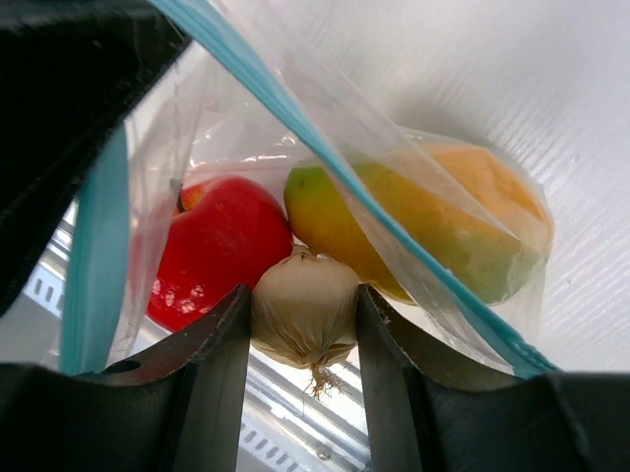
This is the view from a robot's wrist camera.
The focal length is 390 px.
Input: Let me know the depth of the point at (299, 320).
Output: About 12.8 centimeters.
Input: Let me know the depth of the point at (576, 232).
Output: About 19.5 centimeters.
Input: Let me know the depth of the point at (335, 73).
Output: About 19.4 centimeters.
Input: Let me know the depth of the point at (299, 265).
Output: About 14.0 centimeters.
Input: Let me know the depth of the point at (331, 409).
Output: About 27.9 centimeters.
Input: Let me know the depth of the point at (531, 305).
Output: About 21.5 centimeters.
